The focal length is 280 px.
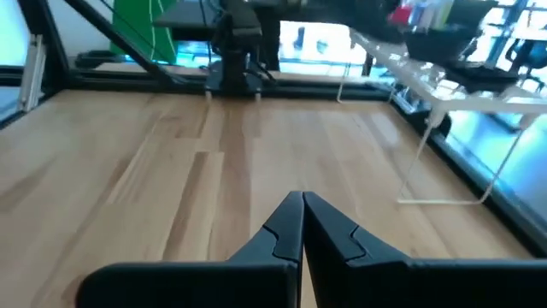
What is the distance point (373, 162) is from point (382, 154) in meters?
0.034

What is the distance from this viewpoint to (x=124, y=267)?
0.035 m

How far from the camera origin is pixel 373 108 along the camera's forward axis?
624 millimetres

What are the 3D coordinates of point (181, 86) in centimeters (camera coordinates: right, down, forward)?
(-21.0, -14.7, 59.9)

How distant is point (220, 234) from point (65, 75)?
51.7 centimetres

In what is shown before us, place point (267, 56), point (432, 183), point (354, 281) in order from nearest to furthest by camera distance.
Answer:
point (354, 281), point (432, 183), point (267, 56)

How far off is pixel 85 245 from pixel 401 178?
41.1 cm

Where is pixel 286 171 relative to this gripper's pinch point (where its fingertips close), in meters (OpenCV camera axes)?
(0.002, 0.006, 0.301)

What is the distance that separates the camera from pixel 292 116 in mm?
558

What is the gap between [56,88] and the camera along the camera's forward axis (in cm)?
56.8

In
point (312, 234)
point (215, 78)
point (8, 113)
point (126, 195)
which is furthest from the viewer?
point (215, 78)

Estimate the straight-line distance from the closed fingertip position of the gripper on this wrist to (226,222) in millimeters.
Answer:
231

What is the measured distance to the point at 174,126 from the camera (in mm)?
492

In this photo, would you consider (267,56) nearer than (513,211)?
No

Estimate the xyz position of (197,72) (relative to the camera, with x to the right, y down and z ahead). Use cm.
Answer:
(-20.4, -20.7, 69.2)

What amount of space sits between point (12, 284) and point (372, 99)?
2.174 feet

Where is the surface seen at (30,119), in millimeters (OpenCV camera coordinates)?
(-426, -61, 470)

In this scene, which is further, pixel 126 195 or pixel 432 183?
pixel 432 183

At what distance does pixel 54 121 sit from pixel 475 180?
682 millimetres

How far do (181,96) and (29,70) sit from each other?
0.265m

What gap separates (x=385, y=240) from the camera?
31.7cm

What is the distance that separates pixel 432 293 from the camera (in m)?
0.035

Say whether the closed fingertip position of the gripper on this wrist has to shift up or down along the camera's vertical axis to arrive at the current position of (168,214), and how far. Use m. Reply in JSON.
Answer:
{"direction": "down", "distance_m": 0.051}

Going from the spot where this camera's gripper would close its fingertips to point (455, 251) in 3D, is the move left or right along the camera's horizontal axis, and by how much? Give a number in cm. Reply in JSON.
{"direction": "right", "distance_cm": 18.9}

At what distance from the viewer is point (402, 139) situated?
518 mm

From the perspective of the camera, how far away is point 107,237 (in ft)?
0.952
